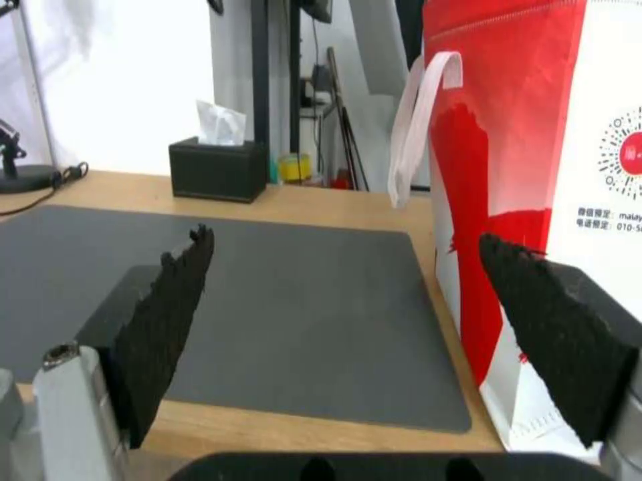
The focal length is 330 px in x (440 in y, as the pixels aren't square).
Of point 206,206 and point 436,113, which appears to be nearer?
point 436,113

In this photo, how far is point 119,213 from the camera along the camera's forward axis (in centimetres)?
68.1

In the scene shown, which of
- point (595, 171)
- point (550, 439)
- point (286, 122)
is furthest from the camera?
point (286, 122)

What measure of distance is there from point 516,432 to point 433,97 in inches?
9.02

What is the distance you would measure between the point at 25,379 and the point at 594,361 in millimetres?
456

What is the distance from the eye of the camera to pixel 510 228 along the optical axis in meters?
0.26

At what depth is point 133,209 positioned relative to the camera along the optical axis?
2.341 feet

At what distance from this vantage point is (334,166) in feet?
10.05

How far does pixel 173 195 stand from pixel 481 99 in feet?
2.35

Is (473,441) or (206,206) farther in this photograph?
(206,206)

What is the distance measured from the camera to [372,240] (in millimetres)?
619

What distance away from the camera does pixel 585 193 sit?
228mm

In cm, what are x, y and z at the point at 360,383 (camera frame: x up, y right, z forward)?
(-11.3, 4.0, 34.6)

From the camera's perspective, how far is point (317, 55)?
111.72 inches

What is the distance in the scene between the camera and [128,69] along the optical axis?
88.7cm

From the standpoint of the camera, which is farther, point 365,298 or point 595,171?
point 365,298

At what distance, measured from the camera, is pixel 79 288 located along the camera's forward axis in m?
0.46

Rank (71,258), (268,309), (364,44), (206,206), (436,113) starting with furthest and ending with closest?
1. (364,44)
2. (206,206)
3. (71,258)
4. (268,309)
5. (436,113)

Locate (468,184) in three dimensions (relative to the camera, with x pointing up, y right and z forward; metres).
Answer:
(0.039, 0.131, 0.293)

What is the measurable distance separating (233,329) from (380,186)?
2.84 metres

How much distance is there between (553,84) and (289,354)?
30.8cm

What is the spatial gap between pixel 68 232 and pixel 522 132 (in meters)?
0.72

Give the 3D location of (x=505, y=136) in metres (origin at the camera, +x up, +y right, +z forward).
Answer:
(0.063, 0.144, 0.255)
